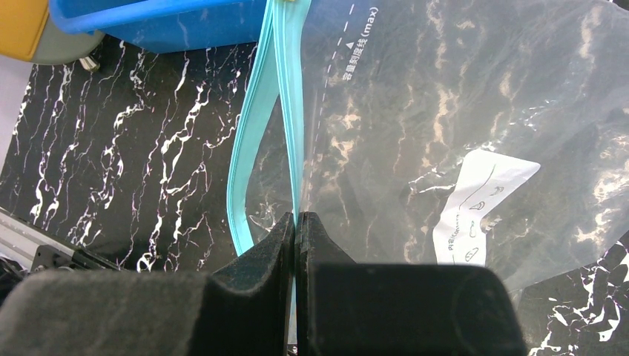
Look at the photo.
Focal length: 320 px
Question: Is the surface at (56,182) located more distant from the camera compared to the surface at (542,38)?
A: No
B: Yes
Answer: B

Question: Of the surface at (489,163) and the surface at (415,292), which one is farther from the camera?
A: the surface at (489,163)
B: the surface at (415,292)
Answer: A

Question: Which sits in front relative to the camera, the surface at (496,202) or the surface at (248,204)?
A: the surface at (248,204)
B: the surface at (496,202)
Answer: B

Question: depth of the surface at (188,99)
A: 21.8 centimeters
B: 44.9 centimeters
C: 31.3 centimeters
D: 64.4 centimeters
Answer: B

Question: Next, the distance between the surface at (489,163) and the surface at (56,182).
A: 104.0 centimeters
B: 38.6 centimeters
C: 63.4 centimeters
D: 170.7 centimeters
Answer: C

Question: Using depth, how far is the surface at (248,204) from the surface at (415,292)?
A: 76.3 centimeters
B: 37.9 centimeters
Answer: B

